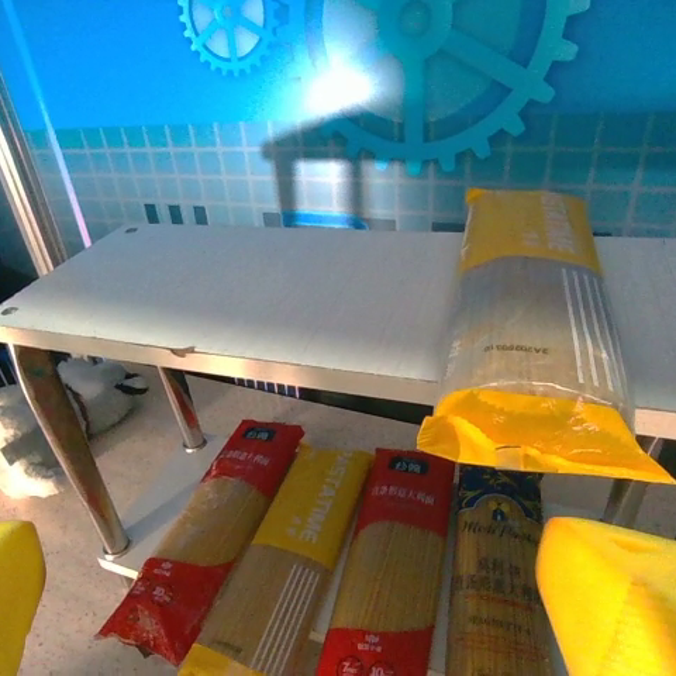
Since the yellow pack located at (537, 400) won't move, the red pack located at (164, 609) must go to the right in the image to meet it.
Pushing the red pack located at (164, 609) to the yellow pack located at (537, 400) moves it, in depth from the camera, closer
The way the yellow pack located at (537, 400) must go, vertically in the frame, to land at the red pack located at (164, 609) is down.
